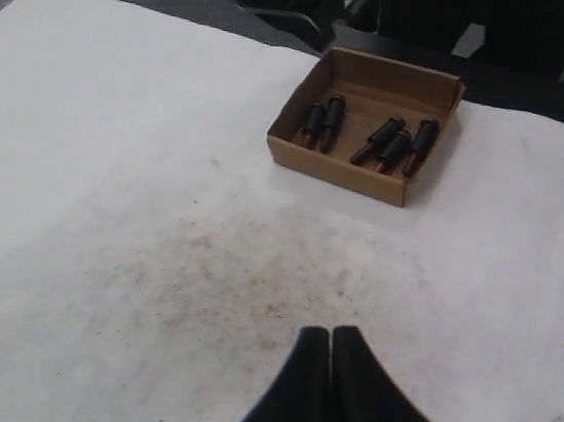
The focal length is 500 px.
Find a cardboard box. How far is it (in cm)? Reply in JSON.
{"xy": [380, 87], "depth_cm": 58.4}
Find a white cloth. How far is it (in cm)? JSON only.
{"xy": [167, 257], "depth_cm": 48.4}
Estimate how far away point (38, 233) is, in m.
0.51
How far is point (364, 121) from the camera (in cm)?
56.3
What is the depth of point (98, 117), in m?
0.60
